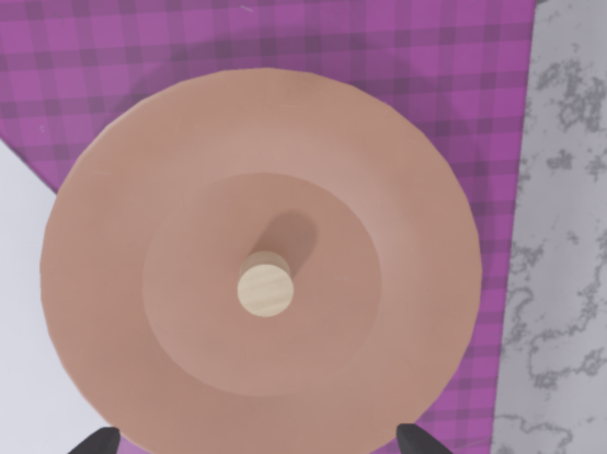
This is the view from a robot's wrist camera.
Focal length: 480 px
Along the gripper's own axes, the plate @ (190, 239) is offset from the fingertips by 3.9 cm to the left, 3.1 cm up and 13.2 cm forward.
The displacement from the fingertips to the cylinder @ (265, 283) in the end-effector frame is 0.4 cm to the right, 1.3 cm up and 10.6 cm forward.
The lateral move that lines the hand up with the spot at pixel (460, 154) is 11.5 cm to the right.
